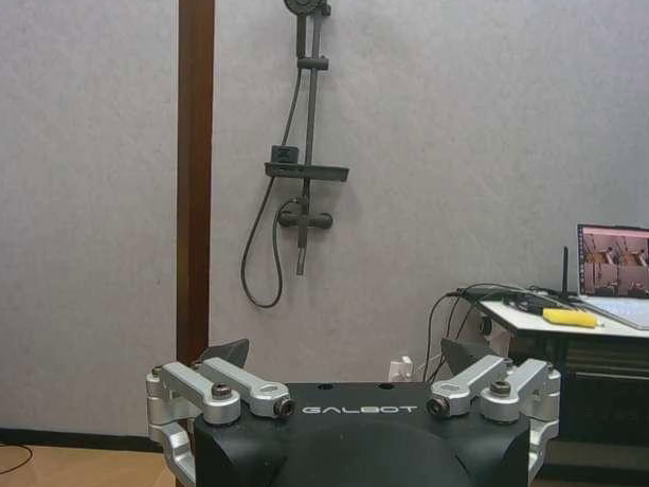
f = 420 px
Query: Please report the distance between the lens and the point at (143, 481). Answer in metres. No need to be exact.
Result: ~1.43 metres
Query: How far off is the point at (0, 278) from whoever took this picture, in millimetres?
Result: ~1525 millimetres
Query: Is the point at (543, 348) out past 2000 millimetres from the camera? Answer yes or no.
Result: no
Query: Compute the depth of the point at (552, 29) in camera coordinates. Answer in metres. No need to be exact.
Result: ~1.42 metres
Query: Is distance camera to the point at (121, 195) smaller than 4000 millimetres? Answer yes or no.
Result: yes
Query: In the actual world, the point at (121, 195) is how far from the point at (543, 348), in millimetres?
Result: ~1452 millimetres
